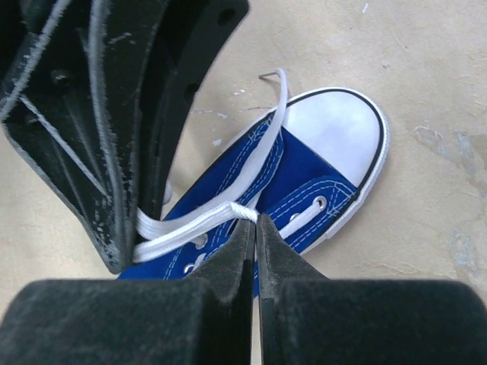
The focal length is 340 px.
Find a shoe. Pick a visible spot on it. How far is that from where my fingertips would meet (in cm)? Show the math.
Where the fingertips would meet: at (255, 220), depth ≈ 15.0 cm
Shoe: at (294, 172), depth ≈ 19.2 cm
Ahead = object depth - fingertip depth = 19.2 - 15.0 = 4.2 cm
Right of the fingertips ≈ 2.2 cm
Down from the fingertips ≈ -2.3 cm
Straight-line distance = sqrt(ahead^2 + right^2 + down^2) = sqrt(4.2^2 + 2.2^2 + (-2.3)^2) = 5.3 cm
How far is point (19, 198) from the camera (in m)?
0.27
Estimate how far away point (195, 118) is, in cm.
26.0
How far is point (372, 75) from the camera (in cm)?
24.8
